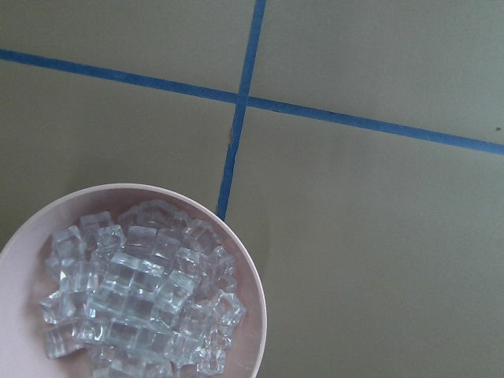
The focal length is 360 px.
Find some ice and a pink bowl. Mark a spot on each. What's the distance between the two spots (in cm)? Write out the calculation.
Ice: pixel (68, 246), depth ≈ 29.5 cm
Pink bowl: pixel (25, 283), depth ≈ 28.8 cm
Difference across the image ≈ 4.2 cm
Depth difference = 29.5 - 28.8 = 0.7 cm
Straight-line distance = sqrt(difference across the image^2 + depth difference^2) = sqrt(4.2^2 + 0.7^2) = 4.3 cm
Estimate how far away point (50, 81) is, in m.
0.35
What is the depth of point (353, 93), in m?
0.37
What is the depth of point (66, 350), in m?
0.30
